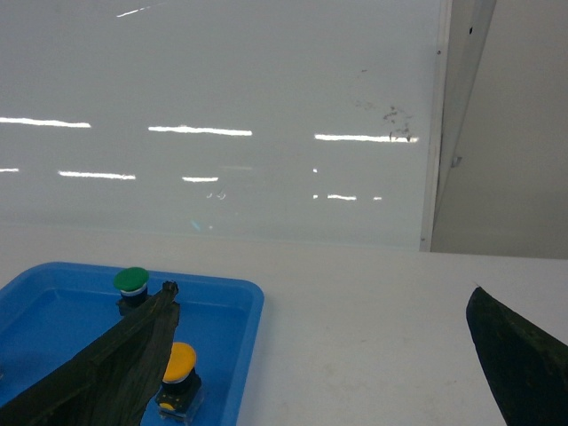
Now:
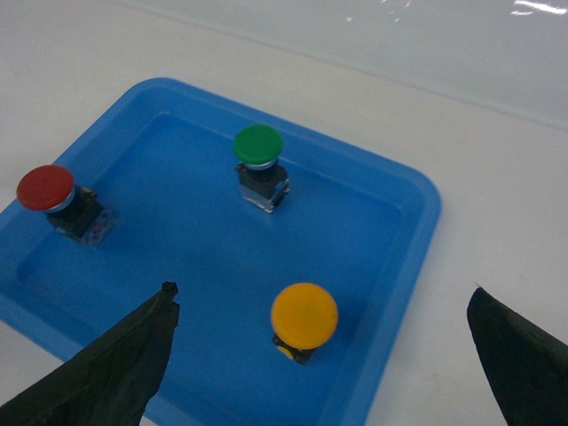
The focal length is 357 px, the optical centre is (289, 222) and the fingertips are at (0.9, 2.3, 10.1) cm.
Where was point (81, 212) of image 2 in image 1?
out of view
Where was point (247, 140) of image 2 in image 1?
[122, 277]
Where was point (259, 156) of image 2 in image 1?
[132, 285]
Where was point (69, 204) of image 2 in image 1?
out of view
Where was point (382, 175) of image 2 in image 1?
[224, 289]
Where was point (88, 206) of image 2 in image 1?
out of view
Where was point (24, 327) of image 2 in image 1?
out of view
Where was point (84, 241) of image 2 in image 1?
out of view
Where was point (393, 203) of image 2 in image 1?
[236, 307]
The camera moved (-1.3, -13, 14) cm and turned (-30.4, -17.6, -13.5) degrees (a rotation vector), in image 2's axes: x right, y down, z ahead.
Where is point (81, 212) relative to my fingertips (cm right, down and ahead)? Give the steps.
Match in image 1: out of view, so can't triangulate
Estimated depth ~ 28.1 cm
Right of the camera = (x - centre x) * depth / focal length = (81 - 289) * 28.1 / 357 = -16.4 cm
Down from the camera = (y - centre y) * depth / focal length = (212 - 222) * 28.1 / 357 = -0.8 cm
From the fingertips = (right, down, depth) - fingertips = (-16.4, -0.8, 28.1) - (0.9, 2.3, 10.1) = (-17.3, -3.1, 18.0) cm
Would closing now pinch that exact spot? no
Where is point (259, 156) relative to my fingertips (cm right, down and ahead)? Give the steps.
Match in image 1: (132, 285)
Lens distortion: small
Corrected for the turn = (132, 285) rotated by (30.4, 17.6, 13.5) degrees = (258, 66)
Disparity in y = 66 - 156 = -90 px
Pixels from centre = 66 - 222 = -156 px
Depth = (focal length * move down - pixels from centre * move ahead) / disparity = (357 * (-13) - (-156) * 14) / (-90) = (-4641 - (-2184)) / (-90) = -2457 / (-90) = 27.3 cm
Right of the camera = (x - centre x) * depth / focal length = (259 - 289) * 27.3 / 357 = -2.3 cm
Down from the camera = (y - centre y) * depth / focal length = (156 - 222) * 27.3 / 357 = -5.0 cm
From the fingertips = (right, down, depth) - fingertips = (-2.3, -5.0, 27.3) - (0.9, 2.3, 10.1) = (-3.2, -7.3, 17.2) cm
Would closing now pinch that exact spot? no
